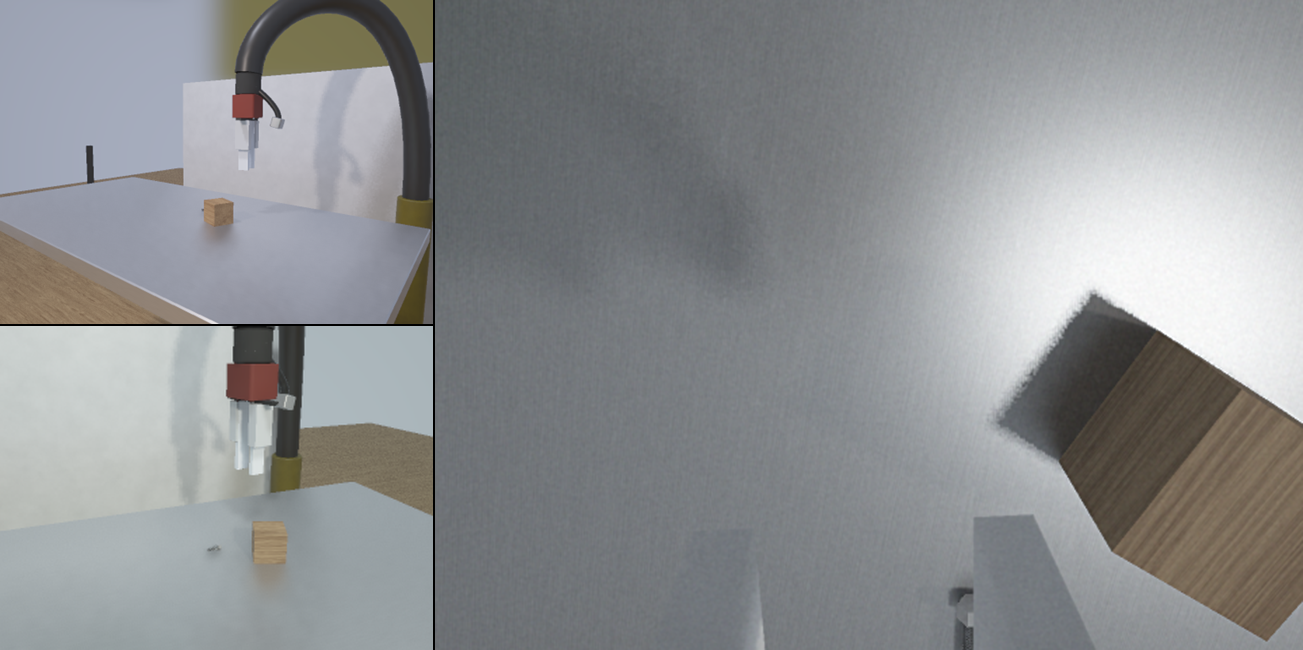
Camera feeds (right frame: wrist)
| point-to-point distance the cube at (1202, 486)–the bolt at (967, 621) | 9 centimeters |
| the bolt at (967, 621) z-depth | 24 centimeters |
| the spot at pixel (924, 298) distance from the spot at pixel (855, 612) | 11 centimeters |
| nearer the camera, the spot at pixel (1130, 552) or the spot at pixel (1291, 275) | The spot at pixel (1130, 552) |
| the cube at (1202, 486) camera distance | 18 centimeters |
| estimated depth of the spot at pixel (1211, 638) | 25 centimeters |
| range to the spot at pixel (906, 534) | 24 centimeters |
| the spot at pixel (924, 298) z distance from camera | 22 centimeters |
